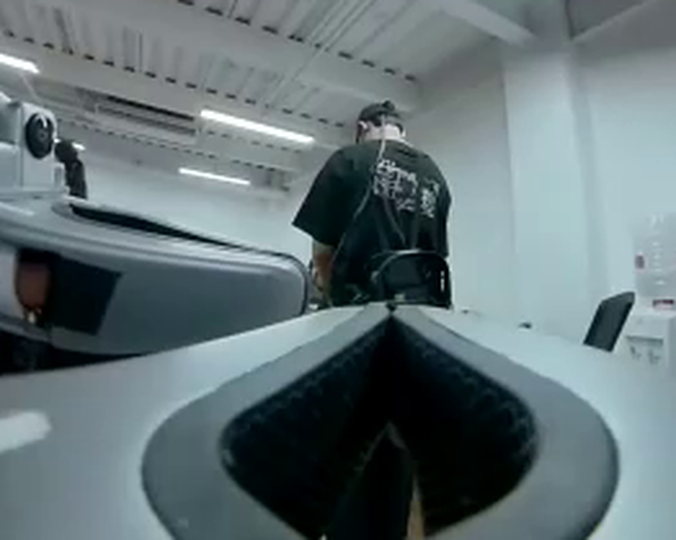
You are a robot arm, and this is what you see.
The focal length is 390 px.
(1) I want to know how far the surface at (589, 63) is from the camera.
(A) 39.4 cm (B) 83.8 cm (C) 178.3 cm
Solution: C
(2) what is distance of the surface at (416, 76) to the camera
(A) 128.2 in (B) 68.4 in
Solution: A
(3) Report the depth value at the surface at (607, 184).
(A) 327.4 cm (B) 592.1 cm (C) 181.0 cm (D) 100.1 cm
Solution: C
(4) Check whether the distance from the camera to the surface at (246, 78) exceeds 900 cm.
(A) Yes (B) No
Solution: B
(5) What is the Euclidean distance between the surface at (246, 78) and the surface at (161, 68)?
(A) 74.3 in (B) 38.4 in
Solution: B
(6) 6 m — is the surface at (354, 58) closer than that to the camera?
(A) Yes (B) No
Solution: A
